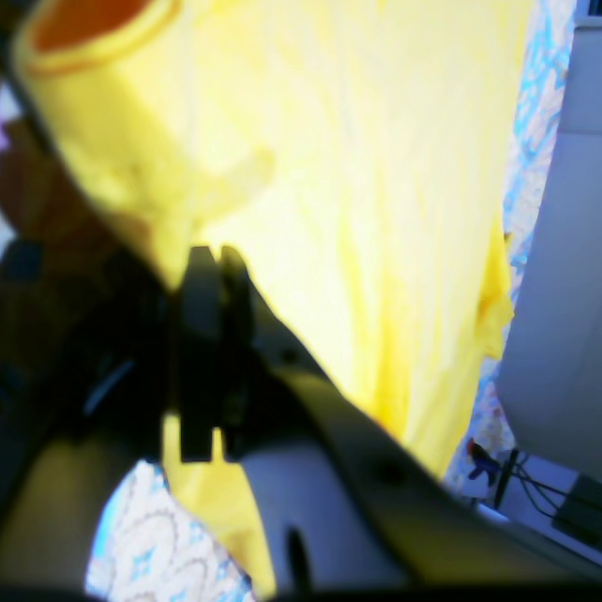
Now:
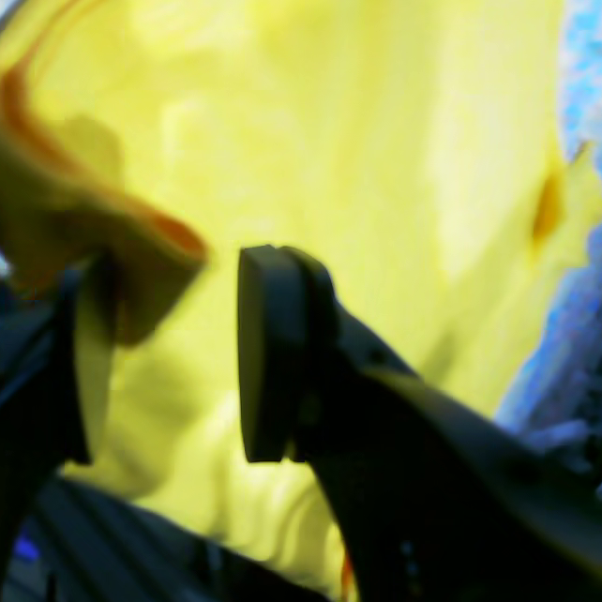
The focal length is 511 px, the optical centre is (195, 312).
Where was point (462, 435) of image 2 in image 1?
on the gripper
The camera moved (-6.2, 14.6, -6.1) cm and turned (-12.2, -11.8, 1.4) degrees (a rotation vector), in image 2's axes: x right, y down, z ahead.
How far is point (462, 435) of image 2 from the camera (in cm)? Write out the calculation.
Same point in image 1: it moves with the camera, so can't triangulate
Depth by eye ≈ 6.3 cm
